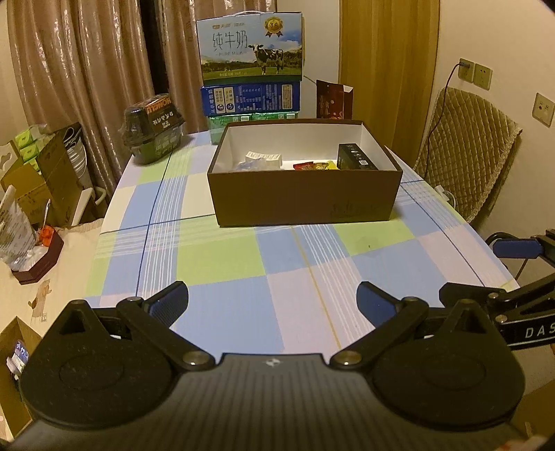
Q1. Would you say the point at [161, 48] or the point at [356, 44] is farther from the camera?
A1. The point at [161, 48]

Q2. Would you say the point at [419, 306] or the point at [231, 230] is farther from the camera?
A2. The point at [231, 230]

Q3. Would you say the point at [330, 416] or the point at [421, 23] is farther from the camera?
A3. The point at [421, 23]

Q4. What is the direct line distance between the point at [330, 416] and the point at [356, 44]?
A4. 41.7 inches

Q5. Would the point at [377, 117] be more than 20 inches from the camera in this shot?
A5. Yes

